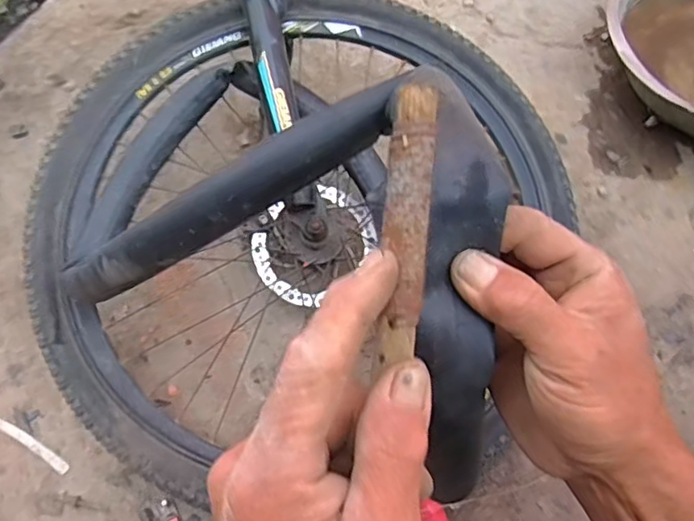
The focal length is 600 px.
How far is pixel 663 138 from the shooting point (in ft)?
2.87

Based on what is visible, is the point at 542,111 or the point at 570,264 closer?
the point at 570,264

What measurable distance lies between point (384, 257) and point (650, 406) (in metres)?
0.13

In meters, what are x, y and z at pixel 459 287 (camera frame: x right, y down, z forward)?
(0.049, 0.012, 0.255)

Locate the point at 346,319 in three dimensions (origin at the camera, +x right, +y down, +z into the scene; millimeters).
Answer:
(1, 20, 203)

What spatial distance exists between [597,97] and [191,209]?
73.0 centimetres

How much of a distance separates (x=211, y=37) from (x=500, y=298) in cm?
63.3

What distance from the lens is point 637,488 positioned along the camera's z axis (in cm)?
24.8

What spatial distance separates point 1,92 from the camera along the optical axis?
0.99 meters

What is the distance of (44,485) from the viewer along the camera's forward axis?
71.4 centimetres

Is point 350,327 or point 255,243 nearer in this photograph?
point 350,327

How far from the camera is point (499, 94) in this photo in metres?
0.77

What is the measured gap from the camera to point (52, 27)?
1.06 meters

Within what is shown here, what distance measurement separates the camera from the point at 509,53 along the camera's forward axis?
97.1 centimetres

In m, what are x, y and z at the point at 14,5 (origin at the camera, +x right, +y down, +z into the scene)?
(-0.414, -0.319, 0.791)

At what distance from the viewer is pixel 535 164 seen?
2.452 feet

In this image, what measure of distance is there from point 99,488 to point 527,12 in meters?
0.95

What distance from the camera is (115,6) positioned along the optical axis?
3.510ft

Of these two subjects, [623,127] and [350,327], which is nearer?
[350,327]

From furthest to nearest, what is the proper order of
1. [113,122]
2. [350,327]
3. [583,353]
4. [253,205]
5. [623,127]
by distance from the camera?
[623,127]
[113,122]
[253,205]
[583,353]
[350,327]

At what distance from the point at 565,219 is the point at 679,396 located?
257 mm

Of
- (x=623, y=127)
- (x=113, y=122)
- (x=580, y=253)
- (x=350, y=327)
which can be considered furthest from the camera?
(x=623, y=127)

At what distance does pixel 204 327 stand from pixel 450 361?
568mm
